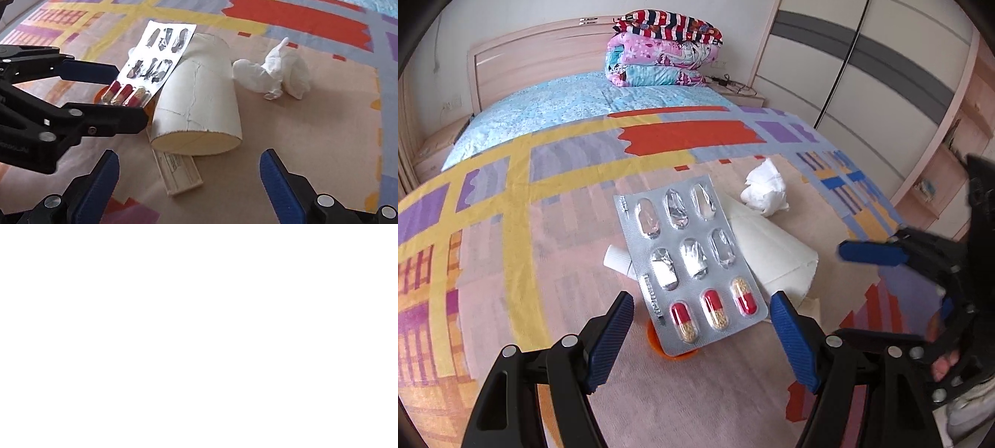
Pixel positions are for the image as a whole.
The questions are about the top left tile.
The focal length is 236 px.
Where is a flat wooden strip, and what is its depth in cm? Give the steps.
Location: (179, 172)
Edge pixels: (160, 173), (194, 161)
Size in pixels = √((194 - 160)² + (173 - 161)²) = 36 px
Actual size ≈ 2.4 cm
Distance = focal length × actual size / size in pixels = 236 × 2.4 / 36 = 15.7 cm
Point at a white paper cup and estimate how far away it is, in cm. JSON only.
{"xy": [198, 101], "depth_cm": 14.6}
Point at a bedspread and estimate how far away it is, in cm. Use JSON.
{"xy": [328, 137], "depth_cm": 14.8}
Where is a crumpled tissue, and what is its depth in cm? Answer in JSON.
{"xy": [271, 74], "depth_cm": 15.5}
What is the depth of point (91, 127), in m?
0.12
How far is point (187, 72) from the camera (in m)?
0.16
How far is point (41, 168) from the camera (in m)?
0.09
